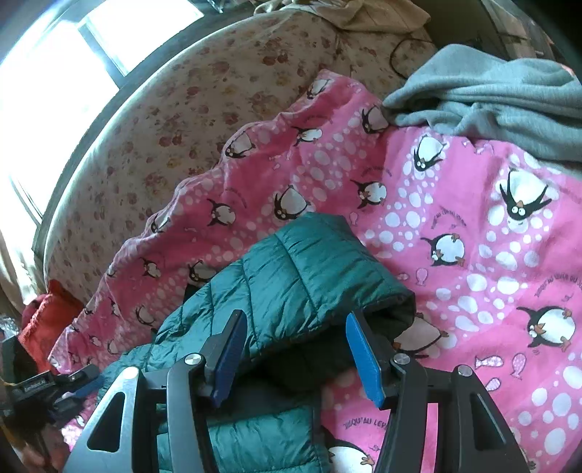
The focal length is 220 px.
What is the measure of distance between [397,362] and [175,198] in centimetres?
37.4

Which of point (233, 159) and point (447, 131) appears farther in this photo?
point (233, 159)

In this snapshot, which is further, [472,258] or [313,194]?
[313,194]

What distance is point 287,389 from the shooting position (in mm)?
156

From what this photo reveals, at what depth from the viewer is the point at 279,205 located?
0.328 meters

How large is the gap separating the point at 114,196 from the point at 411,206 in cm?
55.3

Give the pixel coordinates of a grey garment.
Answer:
(491, 94)

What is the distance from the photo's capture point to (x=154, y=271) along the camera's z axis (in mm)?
369

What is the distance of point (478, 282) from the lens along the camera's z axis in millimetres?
154

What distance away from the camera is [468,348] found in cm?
11.8

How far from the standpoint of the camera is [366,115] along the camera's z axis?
10.58 inches

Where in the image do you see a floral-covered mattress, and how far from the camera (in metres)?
[182,109], 0.326 metres

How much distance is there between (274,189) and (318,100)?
0.542ft

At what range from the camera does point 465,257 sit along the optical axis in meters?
0.168

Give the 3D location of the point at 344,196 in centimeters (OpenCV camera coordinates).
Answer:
(7.3, -8.6, 30.4)

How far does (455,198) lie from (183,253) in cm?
39.4

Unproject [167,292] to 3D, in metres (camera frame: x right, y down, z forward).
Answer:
(-0.237, 0.065, 0.372)

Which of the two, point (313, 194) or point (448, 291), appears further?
point (313, 194)

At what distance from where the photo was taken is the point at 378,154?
11.24 inches
